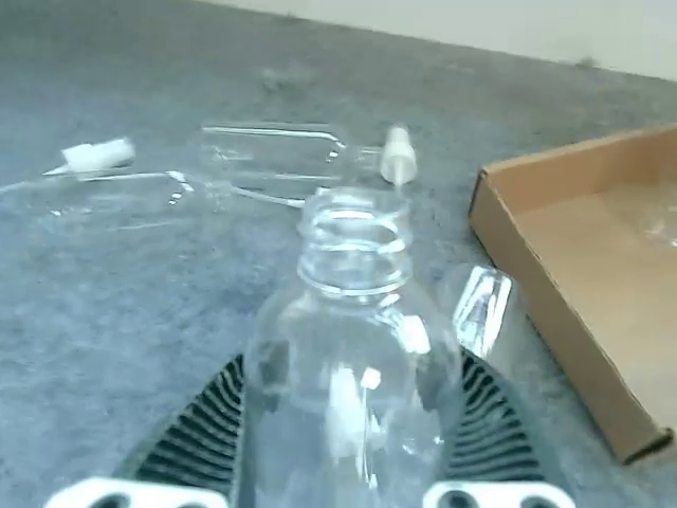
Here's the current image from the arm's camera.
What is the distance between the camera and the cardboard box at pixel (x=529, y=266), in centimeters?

Around 23.3 centimeters.

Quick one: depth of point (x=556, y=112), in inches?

14.4 inches or so.

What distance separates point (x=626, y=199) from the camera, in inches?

Maybe 11.9 inches.

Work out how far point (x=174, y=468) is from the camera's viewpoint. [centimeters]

8.3 centimeters.

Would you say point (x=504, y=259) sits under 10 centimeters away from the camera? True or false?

False

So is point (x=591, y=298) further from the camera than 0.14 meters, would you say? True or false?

True

